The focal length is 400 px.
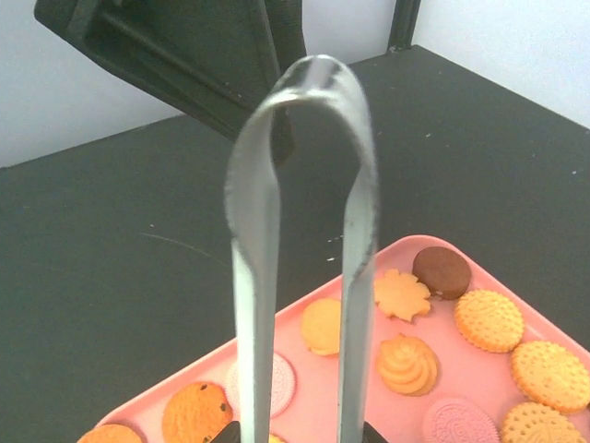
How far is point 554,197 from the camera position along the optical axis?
0.399 m

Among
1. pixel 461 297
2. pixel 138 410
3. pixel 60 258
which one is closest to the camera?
pixel 138 410

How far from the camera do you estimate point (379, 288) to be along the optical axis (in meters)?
0.297

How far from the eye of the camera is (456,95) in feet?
1.774

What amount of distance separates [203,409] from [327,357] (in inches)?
3.35

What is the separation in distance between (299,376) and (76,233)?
9.12 inches

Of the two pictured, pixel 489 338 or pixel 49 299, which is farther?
pixel 49 299

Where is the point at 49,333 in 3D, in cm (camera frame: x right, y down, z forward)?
(-17.5, 8.0, 28.0)

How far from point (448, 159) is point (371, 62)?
0.248m

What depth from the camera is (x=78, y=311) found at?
11.57 inches

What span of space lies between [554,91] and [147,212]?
537mm

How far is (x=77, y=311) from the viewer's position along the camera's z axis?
294 millimetres

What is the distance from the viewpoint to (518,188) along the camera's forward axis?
1.329ft

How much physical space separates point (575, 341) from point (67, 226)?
0.421 meters

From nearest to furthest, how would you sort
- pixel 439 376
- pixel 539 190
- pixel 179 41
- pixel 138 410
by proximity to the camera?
1. pixel 179 41
2. pixel 138 410
3. pixel 439 376
4. pixel 539 190

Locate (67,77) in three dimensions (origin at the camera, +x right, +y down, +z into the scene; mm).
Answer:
(-256, -162, 445)

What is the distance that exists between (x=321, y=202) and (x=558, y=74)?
15.23 inches

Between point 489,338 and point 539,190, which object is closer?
point 489,338

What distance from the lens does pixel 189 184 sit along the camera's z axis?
40.0cm

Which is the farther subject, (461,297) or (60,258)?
(60,258)

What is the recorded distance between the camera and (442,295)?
0.297m

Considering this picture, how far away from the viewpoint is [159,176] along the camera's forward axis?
1.333 feet

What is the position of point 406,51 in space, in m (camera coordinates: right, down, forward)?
(0.179, -0.273, 0.641)
